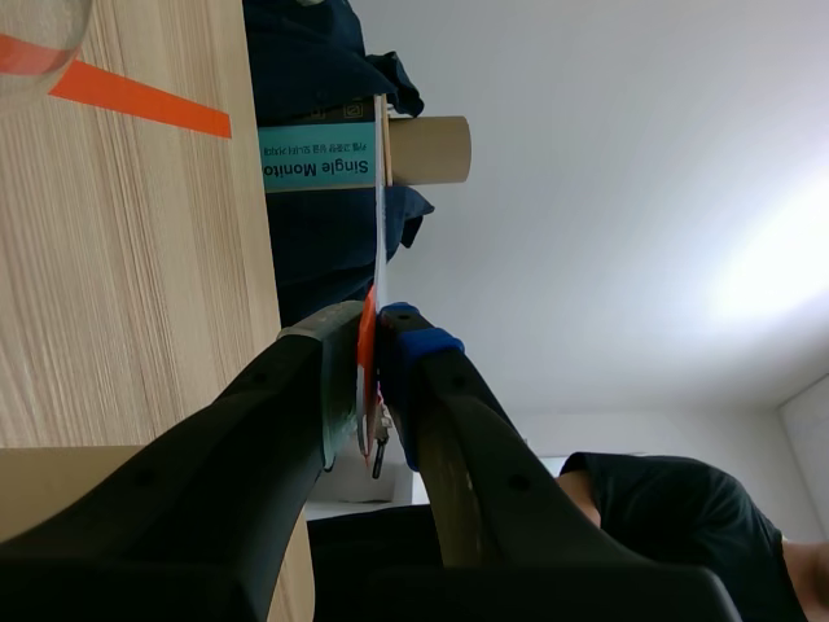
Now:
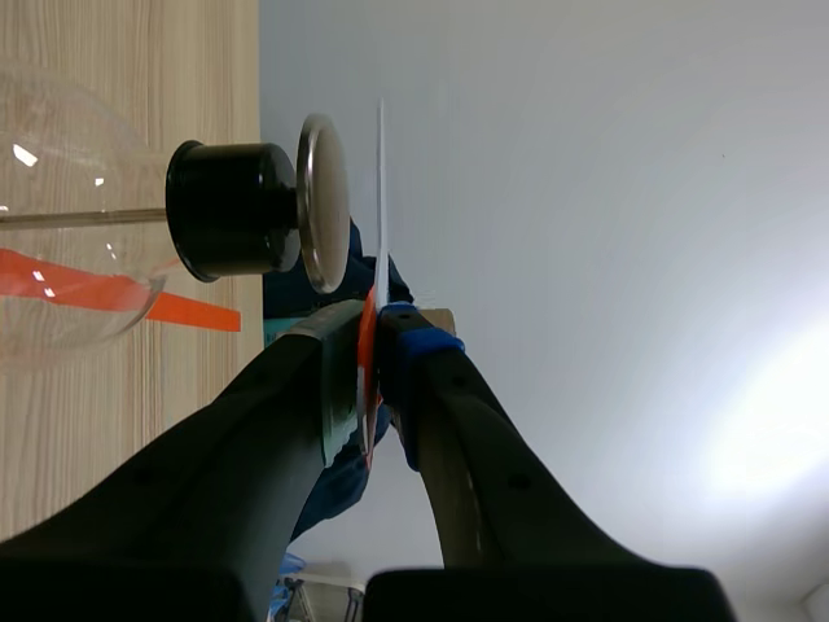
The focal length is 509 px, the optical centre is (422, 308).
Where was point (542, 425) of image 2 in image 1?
[554, 250]
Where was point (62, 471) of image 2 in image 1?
[42, 280]
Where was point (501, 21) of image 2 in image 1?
out of view
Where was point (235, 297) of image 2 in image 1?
[219, 94]
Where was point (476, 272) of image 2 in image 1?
[492, 80]
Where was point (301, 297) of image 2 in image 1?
[299, 100]
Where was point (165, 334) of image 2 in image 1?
[139, 133]
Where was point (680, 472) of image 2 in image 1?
[687, 296]
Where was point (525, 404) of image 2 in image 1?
[538, 229]
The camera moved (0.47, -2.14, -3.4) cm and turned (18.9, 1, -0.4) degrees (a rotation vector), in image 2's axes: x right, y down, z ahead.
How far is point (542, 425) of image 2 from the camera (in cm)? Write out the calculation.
Match in image 1: (554, 250)
Lens distortion: small
With the camera's turn undone = (554, 250) rotated by (-18.9, -1, 0.4) degrees = (547, 421)
Disparity in x = 547 - 542 = 5 px, too small to triangulate
Depth by eye ~ 137.0 cm
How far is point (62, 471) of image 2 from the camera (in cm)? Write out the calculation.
Match in image 1: (42, 280)
Lens distortion: small
With the camera's turn undone = (42, 280) rotated by (-18.9, -1, 0.4) degrees = (13, 449)
Disparity in x = 13 - 62 = -49 px
Pixels from centre = 13 - 422 = -409 px
Depth = (focal length * move right - pixels from centre * move ahead) / disparity = (509 * 0.47 - (-409) * (-3.4)) / (-49) = (239.23 - 1390.6) / (-49) = -1151.37 / (-49) = 23.5 cm
